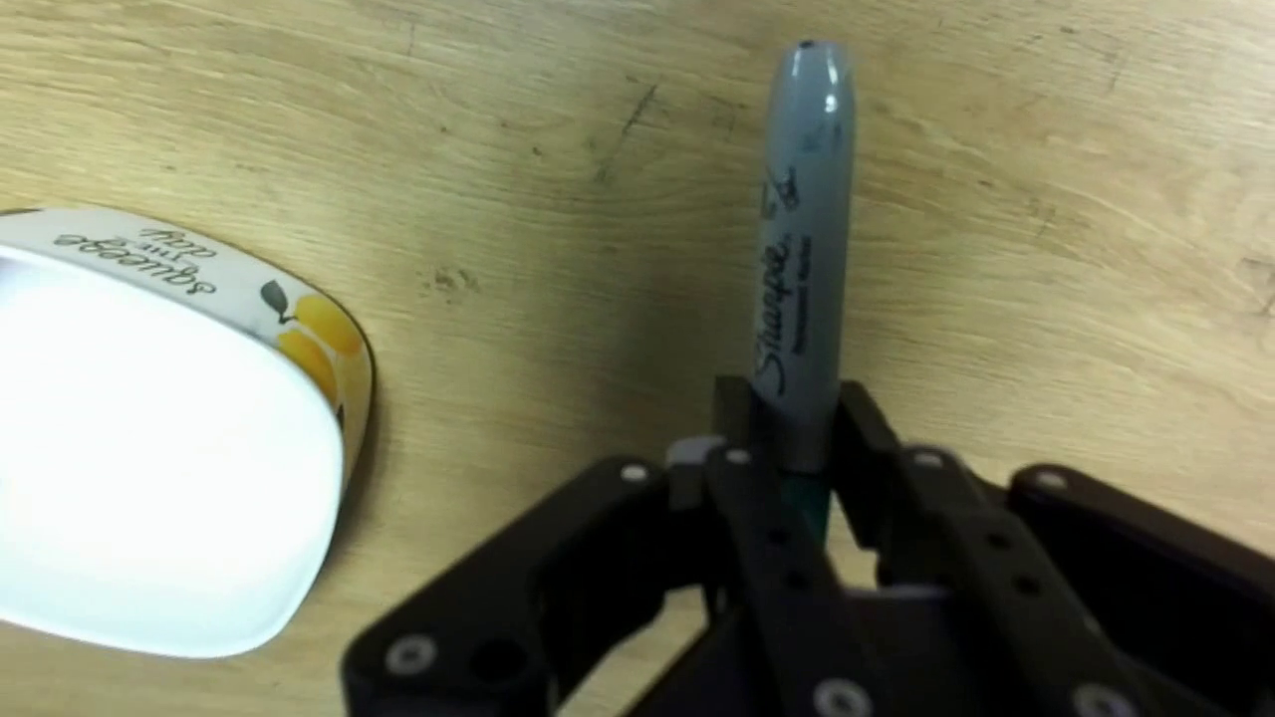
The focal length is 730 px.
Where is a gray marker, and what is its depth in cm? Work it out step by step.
Location: (810, 229)
Edge pixels: (790, 471), (816, 41)
Size in pixels = √((816 − 790)² + (471 − 41)²) = 431 px
True size ≈ 8.5 cm
Distance = focal length × true size ÷ size in pixels = 730 × 8.5 ÷ 431 = 14.4 cm
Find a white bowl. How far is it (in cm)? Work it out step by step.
Location: (160, 439)
Edge pixels: (186, 229), (186, 657)
Size in pixels = 657 − 229 = 428 px
True size ≈ 18.1 cm
Distance = focal length × true size ÷ size in pixels = 730 × 18.1 ÷ 428 = 30.9 cm
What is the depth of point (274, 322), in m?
0.262
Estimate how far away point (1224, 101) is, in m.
0.289
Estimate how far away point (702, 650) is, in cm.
8.7
